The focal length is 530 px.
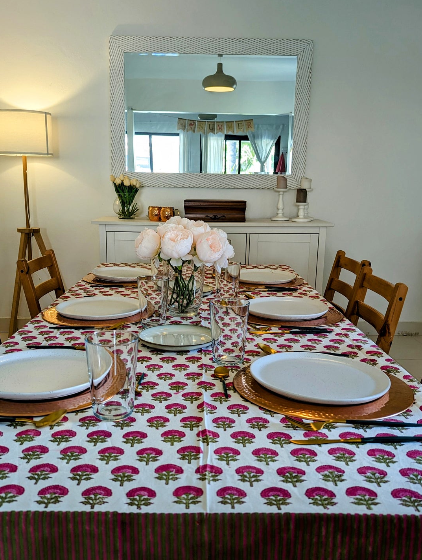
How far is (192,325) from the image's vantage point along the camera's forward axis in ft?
4.73

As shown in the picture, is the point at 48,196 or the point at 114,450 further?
the point at 48,196

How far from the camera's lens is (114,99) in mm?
3505

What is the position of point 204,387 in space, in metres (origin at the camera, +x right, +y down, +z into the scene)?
(-0.01, 0.22, 1.05)

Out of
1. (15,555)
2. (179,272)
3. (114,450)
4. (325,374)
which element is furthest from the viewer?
(179,272)

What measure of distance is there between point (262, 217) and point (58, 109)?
5.06 ft

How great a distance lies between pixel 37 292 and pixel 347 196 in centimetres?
243

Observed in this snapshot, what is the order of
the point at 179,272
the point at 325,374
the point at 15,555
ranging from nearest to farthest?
the point at 15,555 < the point at 325,374 < the point at 179,272

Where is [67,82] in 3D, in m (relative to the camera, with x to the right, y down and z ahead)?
(-0.94, -1.28, 3.49)

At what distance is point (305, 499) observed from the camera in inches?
26.8

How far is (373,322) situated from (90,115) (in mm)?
2531

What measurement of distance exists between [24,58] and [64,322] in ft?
8.50

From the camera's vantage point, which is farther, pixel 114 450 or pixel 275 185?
pixel 275 185

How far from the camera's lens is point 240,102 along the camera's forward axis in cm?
356

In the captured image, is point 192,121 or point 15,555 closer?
point 15,555

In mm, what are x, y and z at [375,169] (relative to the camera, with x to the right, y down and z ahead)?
(1122, -753, 3696)

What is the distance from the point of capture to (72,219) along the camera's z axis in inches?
143

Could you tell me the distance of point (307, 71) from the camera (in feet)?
11.6

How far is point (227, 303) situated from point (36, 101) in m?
2.93

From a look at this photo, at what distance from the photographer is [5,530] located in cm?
63

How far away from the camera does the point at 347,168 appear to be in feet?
12.1

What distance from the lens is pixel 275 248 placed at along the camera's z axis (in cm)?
337

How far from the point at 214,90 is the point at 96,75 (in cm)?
78
